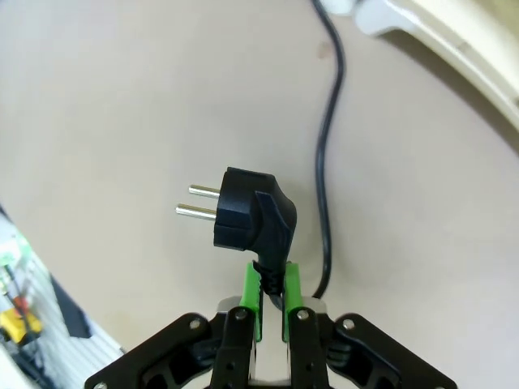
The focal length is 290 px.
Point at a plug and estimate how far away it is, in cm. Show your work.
Location: (255, 216)
Opposite edges: (228, 248), (280, 190)
Span in pixels = √((280 - 228)² + (248 - 190)²) = 78 px
Actual span ≈ 3.2 cm
Depth = focal length · actual span / span in pixels = 290 · 3.2 / 78 = 11.9 cm
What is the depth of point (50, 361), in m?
0.504
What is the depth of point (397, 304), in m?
0.222
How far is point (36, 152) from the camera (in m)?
0.281
